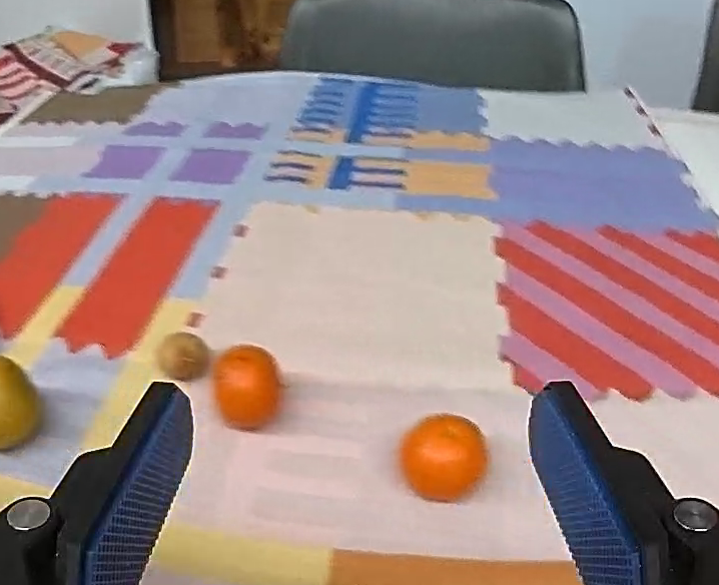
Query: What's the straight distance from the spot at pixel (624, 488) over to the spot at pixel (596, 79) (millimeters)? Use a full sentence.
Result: Measured point to point, the spot at pixel (624, 488) and the spot at pixel (596, 79) are 1175 mm apart.
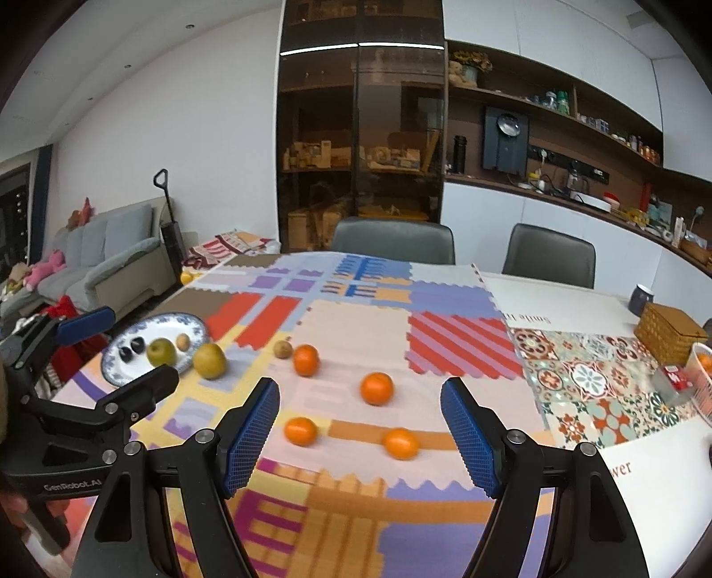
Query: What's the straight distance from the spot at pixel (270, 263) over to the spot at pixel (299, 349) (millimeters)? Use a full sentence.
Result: Measured point to point, the spot at pixel (270, 263) and the spot at pixel (299, 349) are 448 mm apart.
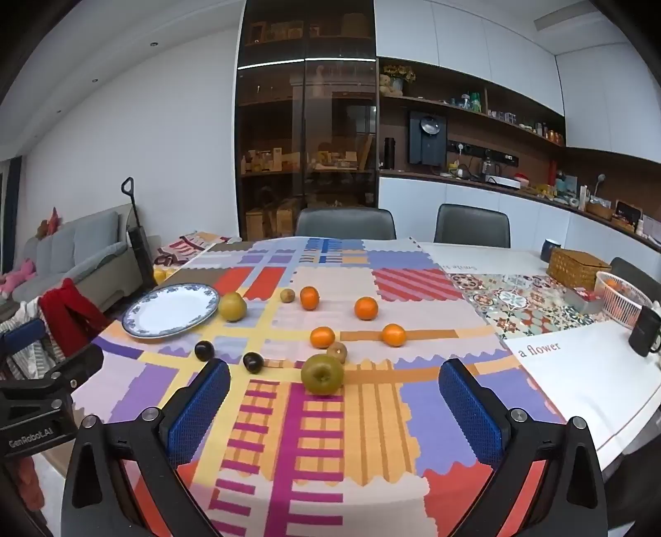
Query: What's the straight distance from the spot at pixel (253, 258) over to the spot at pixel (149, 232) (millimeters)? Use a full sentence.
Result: Measured point to point, the spot at pixel (253, 258) and the spot at pixel (149, 232) are 1762 mm apart.
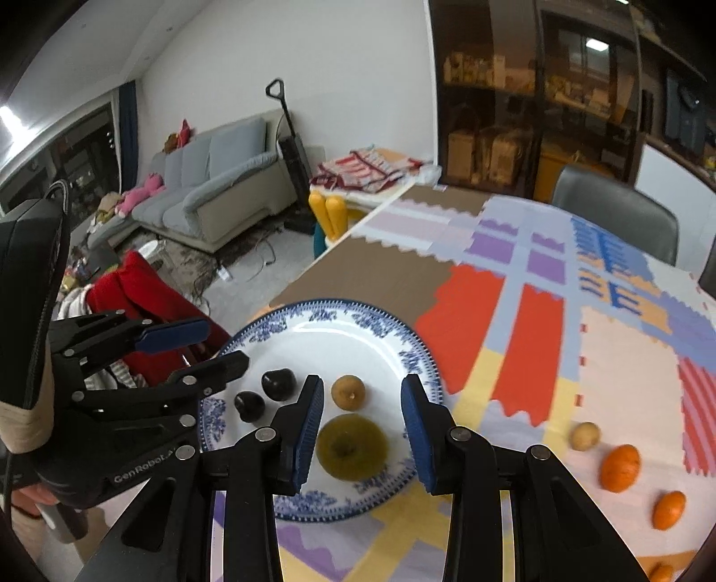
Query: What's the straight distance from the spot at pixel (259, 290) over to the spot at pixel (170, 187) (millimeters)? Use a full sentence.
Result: Measured point to point, the spot at pixel (259, 290) and the spot at pixel (170, 187) are 2309 mm apart.
